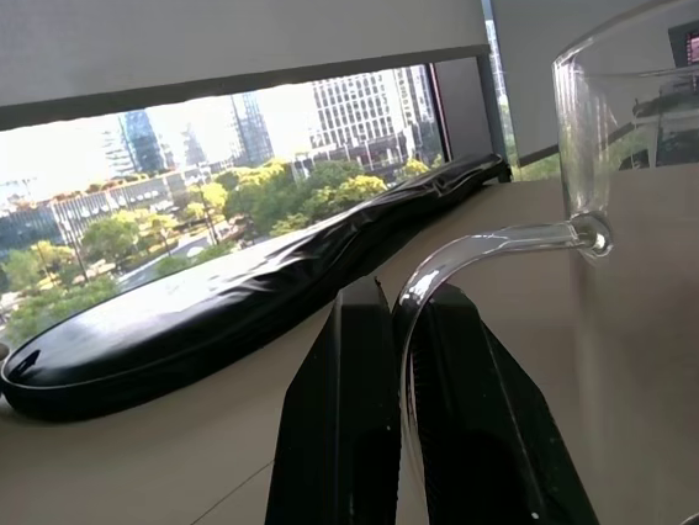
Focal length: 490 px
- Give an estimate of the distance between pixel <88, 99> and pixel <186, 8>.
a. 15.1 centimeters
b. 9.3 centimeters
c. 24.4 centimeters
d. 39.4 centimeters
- a. 15.1 centimeters
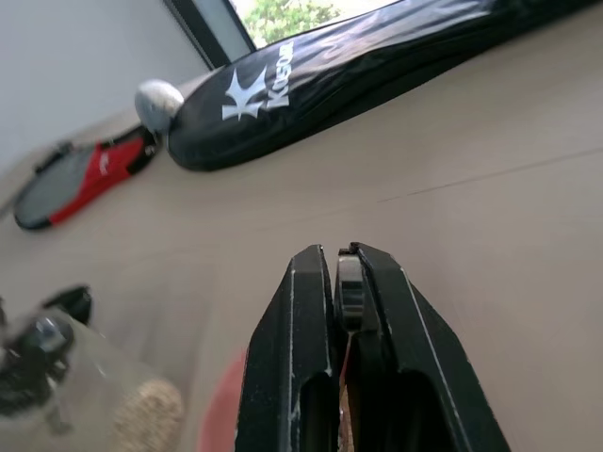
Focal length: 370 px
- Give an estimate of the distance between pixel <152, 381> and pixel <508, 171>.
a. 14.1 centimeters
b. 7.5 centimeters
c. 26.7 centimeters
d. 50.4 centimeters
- c. 26.7 centimeters
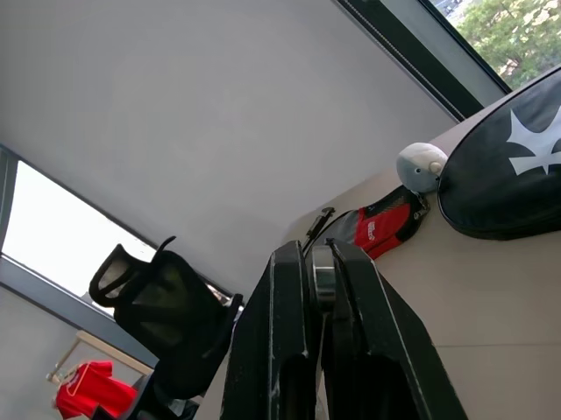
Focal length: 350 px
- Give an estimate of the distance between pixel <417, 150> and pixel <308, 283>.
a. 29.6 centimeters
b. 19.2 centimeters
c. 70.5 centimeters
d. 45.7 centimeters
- d. 45.7 centimeters
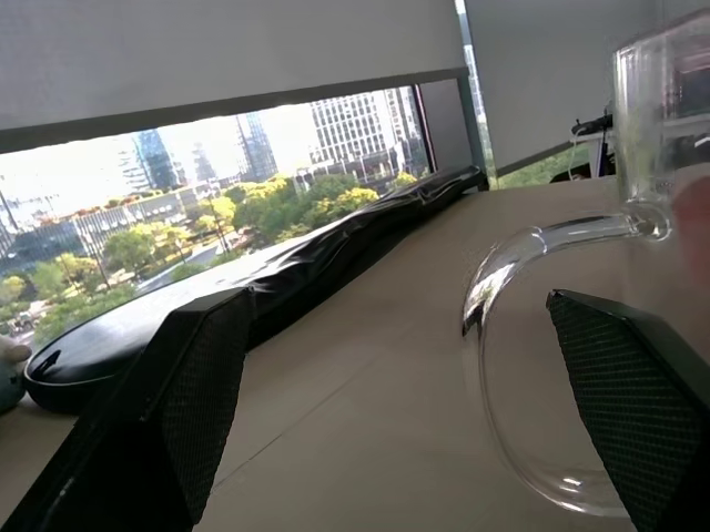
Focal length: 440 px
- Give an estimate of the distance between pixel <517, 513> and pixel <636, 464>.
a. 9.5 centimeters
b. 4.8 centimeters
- b. 4.8 centimeters
